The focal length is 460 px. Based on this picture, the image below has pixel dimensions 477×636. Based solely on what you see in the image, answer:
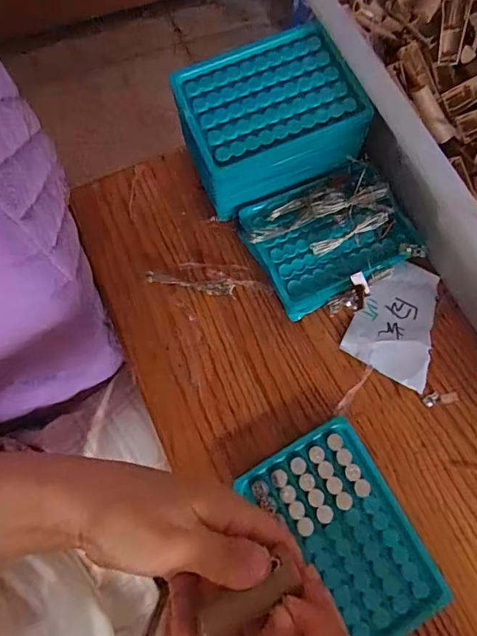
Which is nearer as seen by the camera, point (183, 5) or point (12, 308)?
point (12, 308)

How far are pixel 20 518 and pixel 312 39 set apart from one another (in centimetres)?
37.4

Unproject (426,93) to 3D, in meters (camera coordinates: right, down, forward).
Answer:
(0.140, -0.167, 0.323)

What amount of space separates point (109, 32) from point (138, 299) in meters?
1.009

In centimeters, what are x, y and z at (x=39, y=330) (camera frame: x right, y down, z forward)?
(-13.0, 0.7, 31.3)

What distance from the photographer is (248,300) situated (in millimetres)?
385

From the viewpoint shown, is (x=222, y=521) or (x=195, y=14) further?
(x=195, y=14)

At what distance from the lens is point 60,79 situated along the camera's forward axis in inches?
40.55

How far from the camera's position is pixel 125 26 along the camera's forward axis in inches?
42.85

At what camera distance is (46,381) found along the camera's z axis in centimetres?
37.1

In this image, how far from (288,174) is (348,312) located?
122mm

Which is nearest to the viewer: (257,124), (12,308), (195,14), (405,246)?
(12,308)

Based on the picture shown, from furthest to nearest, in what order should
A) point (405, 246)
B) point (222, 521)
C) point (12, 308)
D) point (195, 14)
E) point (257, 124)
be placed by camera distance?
1. point (195, 14)
2. point (405, 246)
3. point (257, 124)
4. point (12, 308)
5. point (222, 521)

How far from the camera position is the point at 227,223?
0.400 metres

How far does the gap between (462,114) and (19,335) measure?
1.175 feet

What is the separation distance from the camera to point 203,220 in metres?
0.401

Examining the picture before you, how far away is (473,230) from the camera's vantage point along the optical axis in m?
0.308

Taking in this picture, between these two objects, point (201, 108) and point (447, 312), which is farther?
point (447, 312)

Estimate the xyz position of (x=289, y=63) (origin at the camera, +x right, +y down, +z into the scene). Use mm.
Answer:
(39, -197, 338)

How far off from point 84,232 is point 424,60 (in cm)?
31.6

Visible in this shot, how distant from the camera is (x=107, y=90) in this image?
1040 millimetres

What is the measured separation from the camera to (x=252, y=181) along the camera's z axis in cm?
35.8

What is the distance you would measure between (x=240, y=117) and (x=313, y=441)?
244 millimetres
